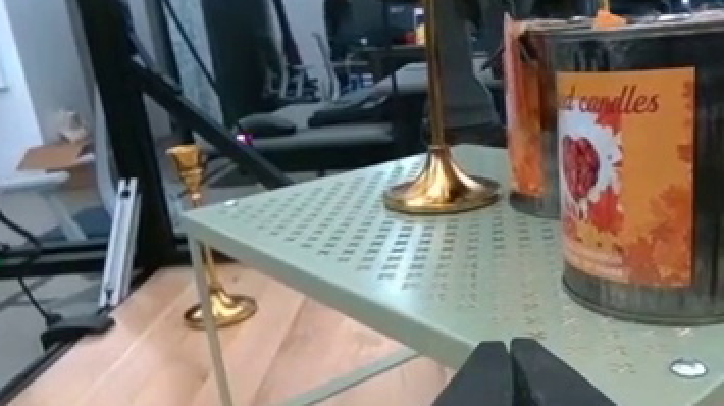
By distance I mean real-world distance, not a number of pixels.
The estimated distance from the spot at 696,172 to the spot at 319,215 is 22.9 centimeters.
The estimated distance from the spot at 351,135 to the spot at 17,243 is 56.8 centimeters.
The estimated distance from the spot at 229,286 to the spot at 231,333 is 12.5 centimeters.
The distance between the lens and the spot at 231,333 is 60.2 centimeters.
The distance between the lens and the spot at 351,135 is 124.8 centimeters.
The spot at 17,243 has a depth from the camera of 91.9 centimeters.
